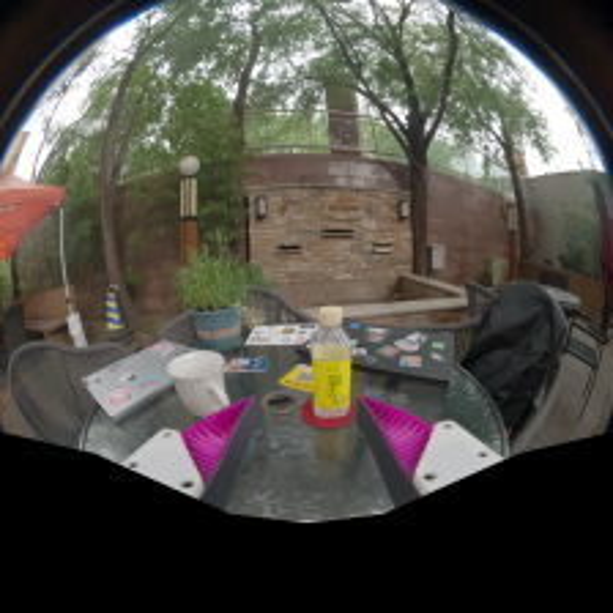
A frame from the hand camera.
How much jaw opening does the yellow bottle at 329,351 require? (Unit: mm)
42 mm.

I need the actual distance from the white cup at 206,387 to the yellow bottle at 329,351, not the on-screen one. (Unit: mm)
164 mm.

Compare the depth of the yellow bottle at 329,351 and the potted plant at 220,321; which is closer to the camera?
The yellow bottle.

